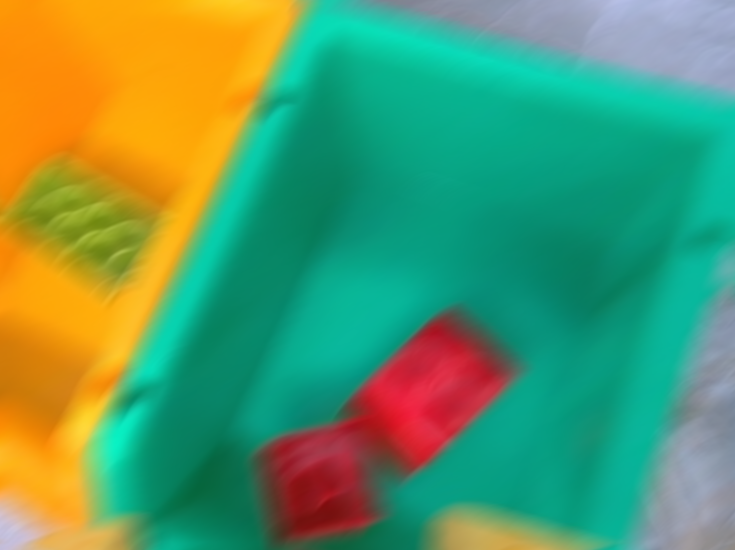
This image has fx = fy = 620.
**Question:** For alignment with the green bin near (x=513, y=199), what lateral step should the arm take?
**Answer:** right 0.077 meters

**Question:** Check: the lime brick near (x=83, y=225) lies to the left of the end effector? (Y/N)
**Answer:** Y

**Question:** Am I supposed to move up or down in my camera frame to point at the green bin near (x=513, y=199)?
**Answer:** up

